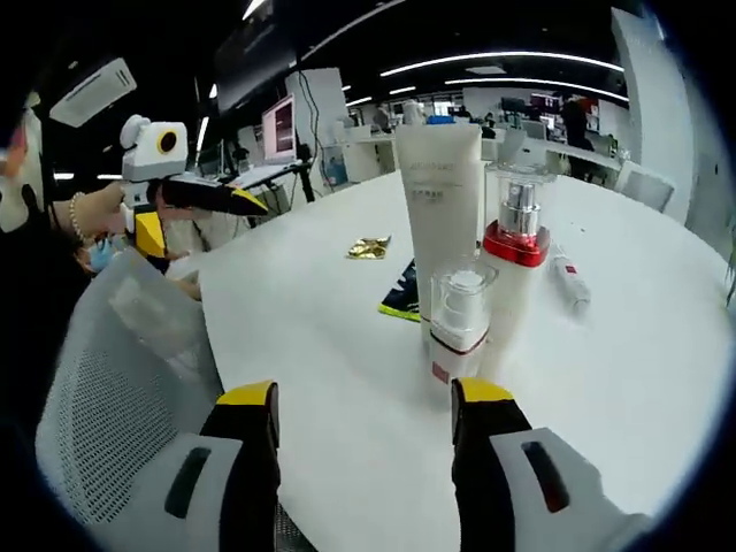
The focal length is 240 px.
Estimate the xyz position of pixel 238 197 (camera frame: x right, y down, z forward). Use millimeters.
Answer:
(-137, -86, 229)

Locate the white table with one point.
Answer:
(644, 380)

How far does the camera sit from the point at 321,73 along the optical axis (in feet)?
11.72

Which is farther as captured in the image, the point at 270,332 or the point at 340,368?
the point at 270,332

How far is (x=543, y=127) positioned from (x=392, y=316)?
4.21 meters

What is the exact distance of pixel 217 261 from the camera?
507 mm

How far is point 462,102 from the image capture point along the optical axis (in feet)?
13.18

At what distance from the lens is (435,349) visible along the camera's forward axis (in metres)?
0.13

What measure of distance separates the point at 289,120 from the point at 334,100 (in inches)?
175.73

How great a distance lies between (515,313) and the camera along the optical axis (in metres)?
0.12

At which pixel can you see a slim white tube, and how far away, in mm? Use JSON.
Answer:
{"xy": [569, 282], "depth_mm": 207}

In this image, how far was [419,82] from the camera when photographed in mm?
4049

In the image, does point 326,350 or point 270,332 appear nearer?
point 326,350

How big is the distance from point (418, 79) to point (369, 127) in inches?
91.52

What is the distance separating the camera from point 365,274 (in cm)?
34.8

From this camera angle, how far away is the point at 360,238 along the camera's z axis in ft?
1.47

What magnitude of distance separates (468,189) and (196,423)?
1.032 feet

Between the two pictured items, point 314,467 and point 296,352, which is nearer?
point 314,467

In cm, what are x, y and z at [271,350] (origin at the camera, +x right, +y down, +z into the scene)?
(-10.5, 8.4, 25.4)
